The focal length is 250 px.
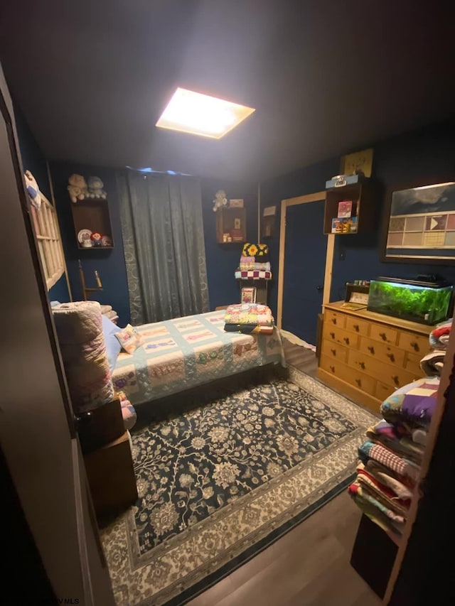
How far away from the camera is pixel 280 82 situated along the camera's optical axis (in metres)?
1.50

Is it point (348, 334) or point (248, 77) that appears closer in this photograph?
point (248, 77)

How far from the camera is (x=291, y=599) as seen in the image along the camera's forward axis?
3.69ft

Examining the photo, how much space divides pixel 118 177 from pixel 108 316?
1.79 meters

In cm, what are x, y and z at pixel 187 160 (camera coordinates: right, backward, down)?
(-47, -293, -166)

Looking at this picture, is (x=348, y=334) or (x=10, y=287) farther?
(x=348, y=334)

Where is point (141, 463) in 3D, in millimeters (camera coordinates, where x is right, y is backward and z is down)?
(-618, -1807, 1149)

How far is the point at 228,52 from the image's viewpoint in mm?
1256

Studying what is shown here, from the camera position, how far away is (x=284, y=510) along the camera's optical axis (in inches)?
58.1

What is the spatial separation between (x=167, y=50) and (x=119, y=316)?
3.03 m

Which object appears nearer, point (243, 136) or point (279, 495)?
point (279, 495)

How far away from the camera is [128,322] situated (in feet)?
12.0

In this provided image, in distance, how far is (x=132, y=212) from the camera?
3.34 m

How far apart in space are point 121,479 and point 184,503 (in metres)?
0.41

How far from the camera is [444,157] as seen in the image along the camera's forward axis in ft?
6.86

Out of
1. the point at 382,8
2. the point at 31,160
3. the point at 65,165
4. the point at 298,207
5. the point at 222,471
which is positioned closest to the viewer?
the point at 382,8

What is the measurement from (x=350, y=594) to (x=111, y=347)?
2.06 metres

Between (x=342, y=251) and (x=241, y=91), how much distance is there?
81.2 inches

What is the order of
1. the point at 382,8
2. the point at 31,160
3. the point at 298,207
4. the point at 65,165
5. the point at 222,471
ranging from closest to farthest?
the point at 382,8 → the point at 222,471 → the point at 31,160 → the point at 65,165 → the point at 298,207

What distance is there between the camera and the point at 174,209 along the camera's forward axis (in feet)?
11.7

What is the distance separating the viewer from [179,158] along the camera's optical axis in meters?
2.88

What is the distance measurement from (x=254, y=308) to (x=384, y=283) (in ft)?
4.28

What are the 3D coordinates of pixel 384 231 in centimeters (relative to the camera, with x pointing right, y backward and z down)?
(157, -253, -71)
